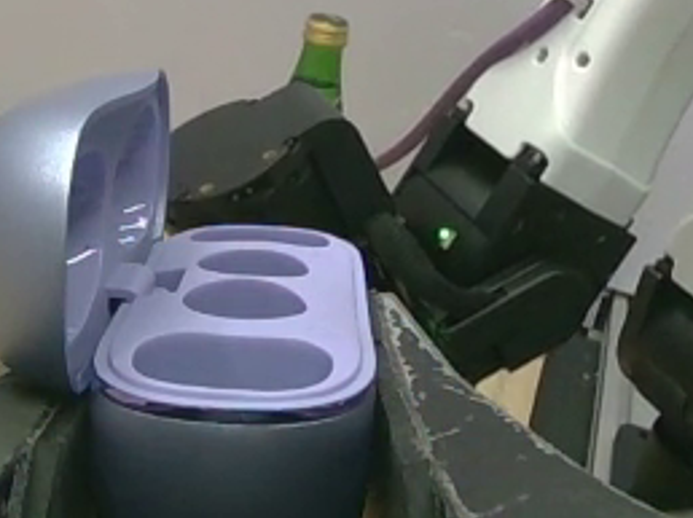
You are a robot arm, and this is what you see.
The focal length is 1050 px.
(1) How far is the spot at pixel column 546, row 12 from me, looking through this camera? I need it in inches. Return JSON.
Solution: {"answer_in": 14.5}
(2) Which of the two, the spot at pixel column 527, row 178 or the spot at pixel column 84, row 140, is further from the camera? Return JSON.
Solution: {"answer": "spot at pixel column 527, row 178"}
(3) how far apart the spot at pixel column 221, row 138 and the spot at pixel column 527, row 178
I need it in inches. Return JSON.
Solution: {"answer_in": 4.1}
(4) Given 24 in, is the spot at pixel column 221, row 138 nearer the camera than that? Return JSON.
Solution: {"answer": true}
